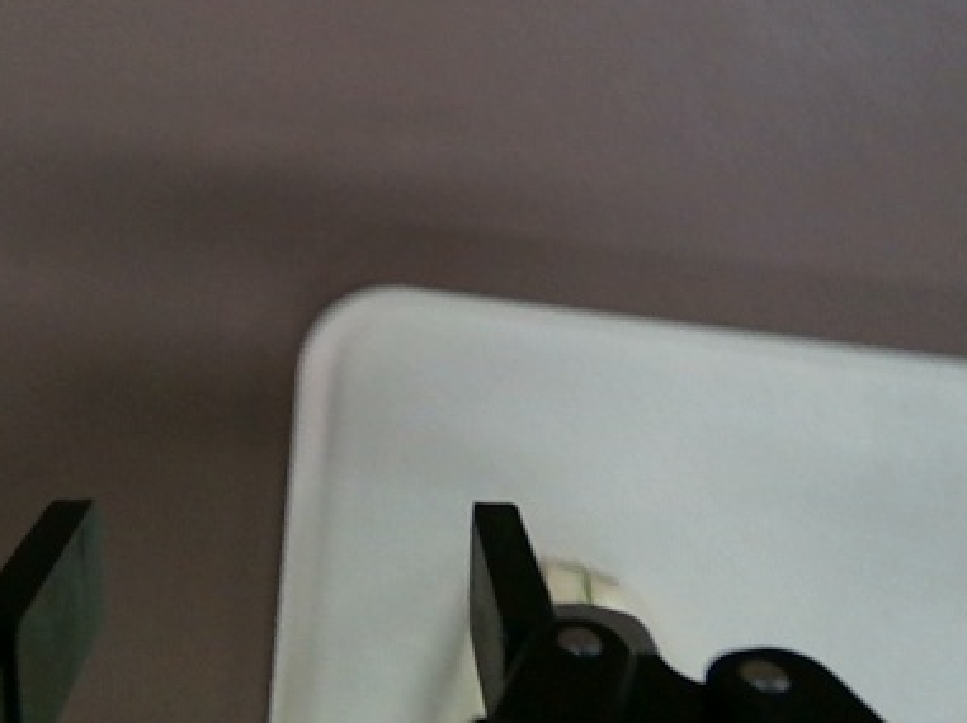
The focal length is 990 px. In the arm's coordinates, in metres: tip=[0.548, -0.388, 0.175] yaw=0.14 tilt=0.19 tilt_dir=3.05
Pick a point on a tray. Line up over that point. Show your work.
Tray: at (762, 462)
Going straight down, the gripper lands at: (418, 317)
Gap right in the picture ≈ 0.113 m
Gap up in the picture ≈ -0.045 m
Picture right, in the arm's axes = (cos(yaw), sin(yaw)) = (cos(0.14), sin(0.14)) = (0.990, 0.140)
Picture up, in the arm's axes = (-sin(yaw), cos(yaw)) = (-0.140, 0.990)
Move = gap right × picture right + gap up × picture up = 0.113 × (0.990, 0.140) + (-0.045) × (-0.140, 0.990) = (0.118, -0.029) m
Goal = tip + move = (0.548, -0.388) + (0.118, -0.029) = (0.666, -0.417) m
Length of the move = √(0.118² + (-0.029)²) = 0.122 m
Lined up before the move (within 0.02 m)? 0.122 ≥ 0.02, so no
